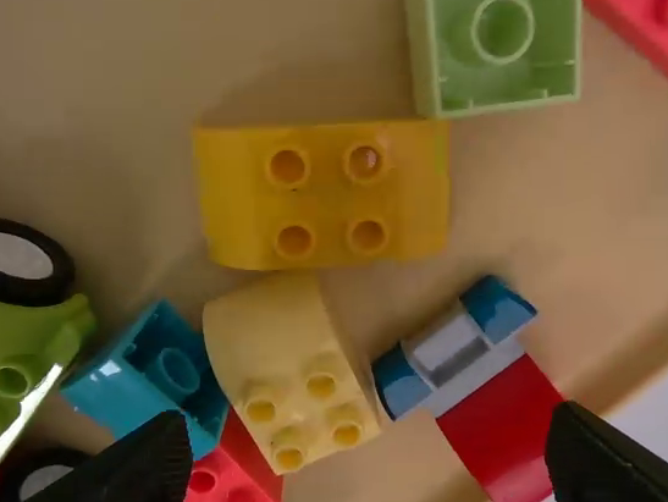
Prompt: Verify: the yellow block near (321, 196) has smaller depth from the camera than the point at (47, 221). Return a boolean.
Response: True

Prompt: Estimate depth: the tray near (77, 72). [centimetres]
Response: 11.9cm.

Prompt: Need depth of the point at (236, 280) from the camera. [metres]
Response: 0.136m.

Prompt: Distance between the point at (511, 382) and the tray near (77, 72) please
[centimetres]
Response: 13.6cm.

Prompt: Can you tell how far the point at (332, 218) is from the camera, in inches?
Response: 4.3in.

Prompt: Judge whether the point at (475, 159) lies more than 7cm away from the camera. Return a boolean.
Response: True

